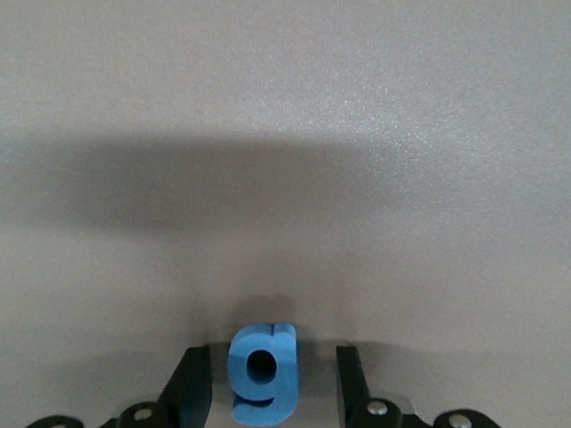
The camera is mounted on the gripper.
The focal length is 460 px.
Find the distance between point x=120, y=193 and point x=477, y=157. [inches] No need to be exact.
5 inches

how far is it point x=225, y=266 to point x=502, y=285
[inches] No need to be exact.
4 inches

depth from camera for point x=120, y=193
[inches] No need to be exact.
6 inches

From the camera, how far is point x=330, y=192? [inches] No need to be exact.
6 inches

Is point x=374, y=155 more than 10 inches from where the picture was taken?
no

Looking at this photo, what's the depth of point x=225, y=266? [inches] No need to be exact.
6 inches

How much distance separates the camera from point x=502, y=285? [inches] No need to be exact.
6 inches

